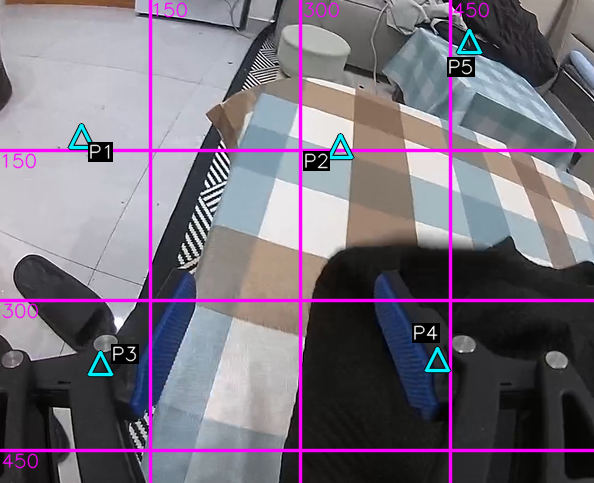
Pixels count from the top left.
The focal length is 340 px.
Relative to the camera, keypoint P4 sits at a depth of 76 millimetres.
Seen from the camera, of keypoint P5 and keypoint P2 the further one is keypoint P5.
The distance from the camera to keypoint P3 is 70 millimetres.
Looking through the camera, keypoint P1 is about 970 millimetres away.
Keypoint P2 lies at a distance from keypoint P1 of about 1015 millimetres.
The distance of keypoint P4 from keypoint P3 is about 81 millimetres.
